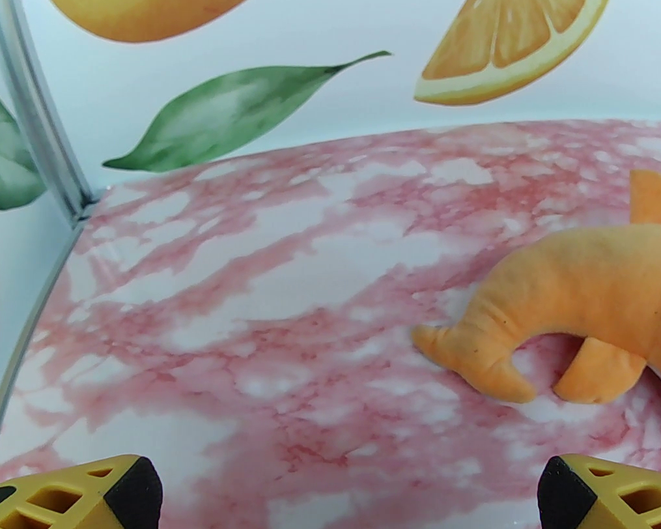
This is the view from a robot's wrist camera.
Give the depth of point (552, 159) relative to the camera. Give it in centimeters. Digits only.
32.4

At what distance from the camera does point (372, 335) appear? Give it in centimeters. Digits only.
22.7

distance from camera to point (519, 330)? Give it in centimeters. Digits only.
18.4

